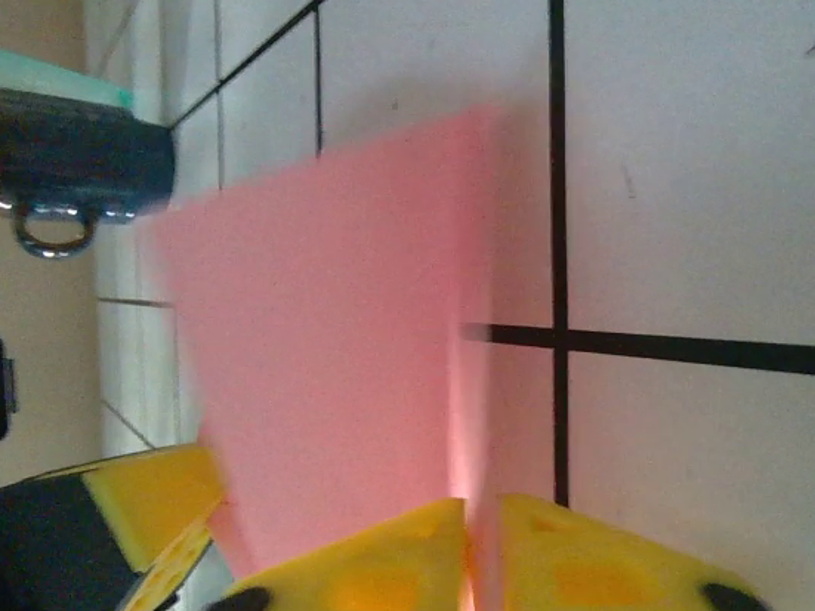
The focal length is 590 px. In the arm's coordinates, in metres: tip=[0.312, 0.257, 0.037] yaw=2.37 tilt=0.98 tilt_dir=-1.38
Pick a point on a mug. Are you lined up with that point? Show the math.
Mug: at (76, 160)
Going straight down, the gripper lands at: (584, 496)
Offset right in the picture ≈ -0.270 m
Offset up in the picture ≈ 0.118 m
Picture right, in the arm's axes = (cos(yaw), sin(yaw)) = (cos(2.37), sin(2.37)) = (-0.717, 0.697)
Picture up, in the arm's axes = (-sin(yaw), cos(yaw)) = (-0.697, -0.717)
Move = offset right * picture right + offset up * picture up = -0.270 * (-0.717, 0.697) + 0.118 * (-0.697, -0.717) = (0.111, -0.273) m
Target = tip + move = (0.312, 0.257) + (0.111, -0.273) = (0.423, -0.016) m
Distance to move = sqrt(0.111^2 + (-0.273)^2) = 0.295 m
Lined up (within 0.02 m)? 0.295 >= 0.02, so no
